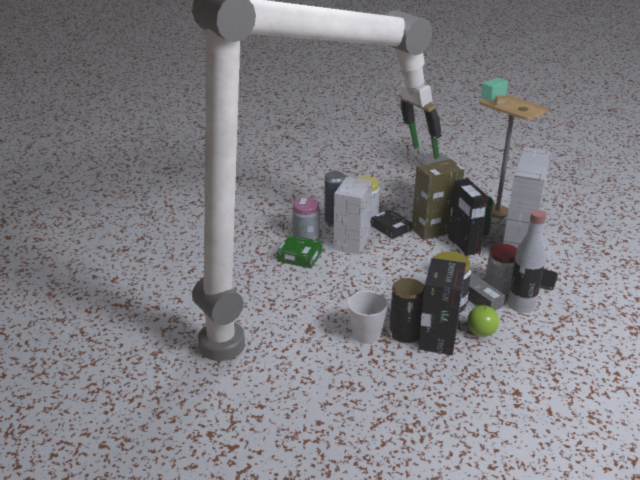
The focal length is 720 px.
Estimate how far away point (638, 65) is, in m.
2.872
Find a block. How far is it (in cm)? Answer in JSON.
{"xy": [494, 88], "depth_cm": 175.1}
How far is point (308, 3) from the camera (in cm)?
365.8
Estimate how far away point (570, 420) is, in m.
1.296
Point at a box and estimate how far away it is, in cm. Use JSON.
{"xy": [467, 217], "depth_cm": 168.8}
